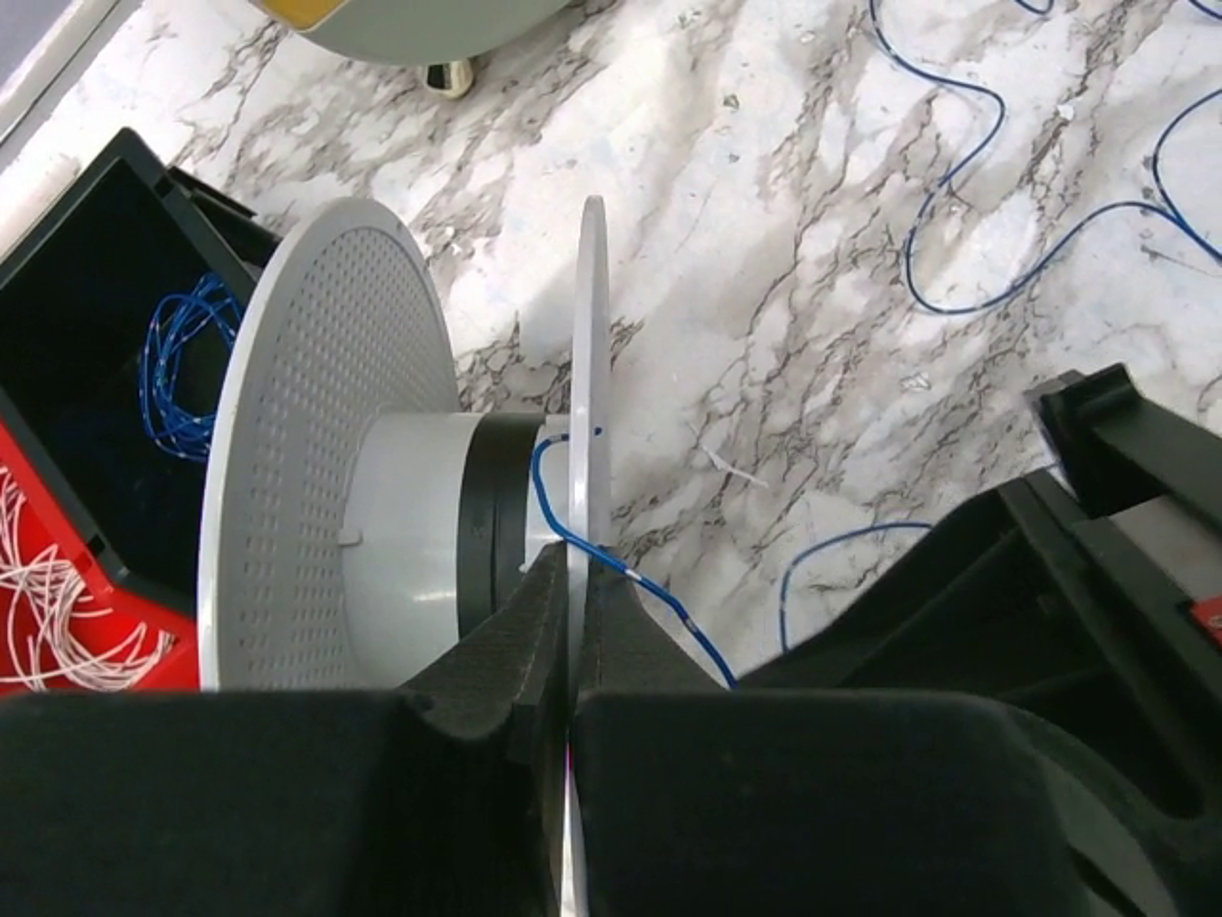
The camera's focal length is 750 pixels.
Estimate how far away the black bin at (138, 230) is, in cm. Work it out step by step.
Actual size ≈ 14.8 cm
Edges: (76, 529), (160, 162)
Size in the image = √((160 − 76)² + (529 − 162)²) = 376 px
Depth = focal length × actual size / size in the image = 750 × 14.8 / 376 = 29.5 cm
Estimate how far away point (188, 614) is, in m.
0.300
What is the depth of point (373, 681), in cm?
19.5
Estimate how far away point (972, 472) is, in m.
0.295
